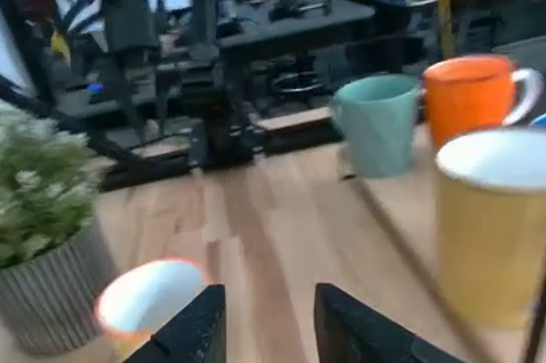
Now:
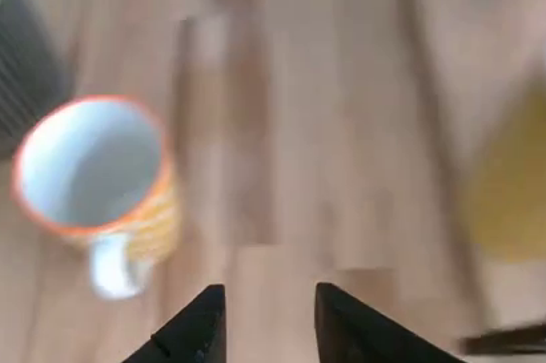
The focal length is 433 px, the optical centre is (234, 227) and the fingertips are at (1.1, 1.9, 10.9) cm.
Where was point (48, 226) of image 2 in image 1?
[124, 333]
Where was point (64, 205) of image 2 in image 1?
[135, 329]
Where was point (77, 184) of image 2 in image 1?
[144, 320]
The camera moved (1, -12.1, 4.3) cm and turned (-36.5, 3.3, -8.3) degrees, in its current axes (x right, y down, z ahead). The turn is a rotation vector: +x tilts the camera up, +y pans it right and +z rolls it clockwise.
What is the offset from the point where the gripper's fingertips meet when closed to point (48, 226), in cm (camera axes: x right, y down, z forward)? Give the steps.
Same point in image 1: (124, 333)
Lens distortion: small
With the camera's turn undone = (124, 333) rotated by (36.5, -3.3, 8.3) degrees = (94, 24)
Disparity in y = 24 − 226 = -202 px
Pixels from centre = 24 − 227 = -203 px
Depth = (focal length × move down − pixels from centre × move ahead) ÷ disparity = (433 × (-12.1) − (-203) × 4.3) ÷ (-202) = (-5239.3 − (-872.9)) ÷ (-202) = -4366.4 ÷ (-202) = 21.6 cm
Right of the camera = (x − centre x) × depth ÷ focal length = (48 − 234) × 21.6 ÷ 433 = -9.3 cm
Down from the camera = (y − centre y) × depth ÷ focal length = (226 − 227) × 21.6 ÷ 433 = 0.0 cm
From the fingertips = (right, down, depth) − fingertips = (-9.3, 0.0, 21.6) − (1.1, 1.9, 10.9) = (-10.4, -1.9, 10.7) cm
Between the fingers? no
